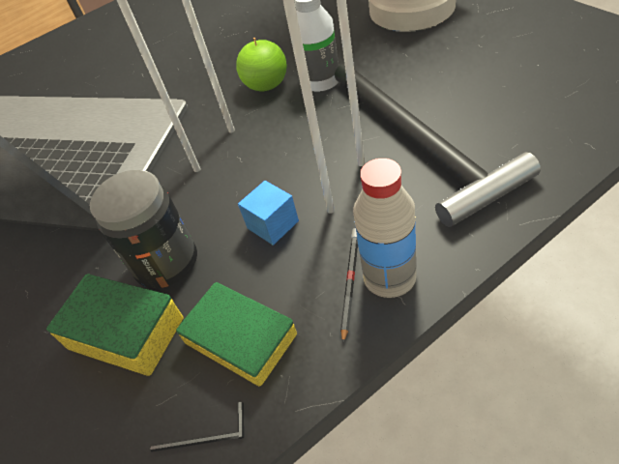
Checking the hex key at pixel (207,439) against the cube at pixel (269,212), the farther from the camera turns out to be the cube.
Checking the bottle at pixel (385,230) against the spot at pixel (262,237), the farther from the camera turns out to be the spot at pixel (262,237).
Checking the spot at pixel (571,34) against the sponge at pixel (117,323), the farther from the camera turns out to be the spot at pixel (571,34).
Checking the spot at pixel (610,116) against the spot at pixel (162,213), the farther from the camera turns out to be the spot at pixel (610,116).
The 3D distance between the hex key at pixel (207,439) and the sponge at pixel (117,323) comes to 129 millimetres.
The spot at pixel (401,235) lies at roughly 425 millimetres from the camera.
